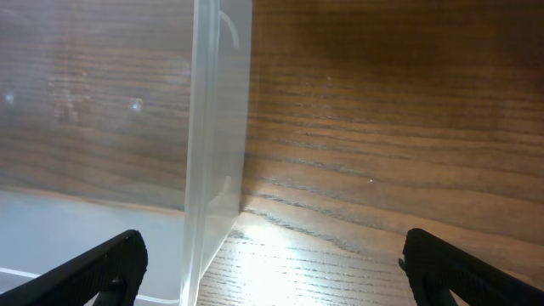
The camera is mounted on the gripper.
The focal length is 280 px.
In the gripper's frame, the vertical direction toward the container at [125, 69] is up.
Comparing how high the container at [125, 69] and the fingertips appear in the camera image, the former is higher.
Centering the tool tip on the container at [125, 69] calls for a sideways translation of 4.4 inches left.
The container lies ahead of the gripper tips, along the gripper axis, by 5.6 inches.
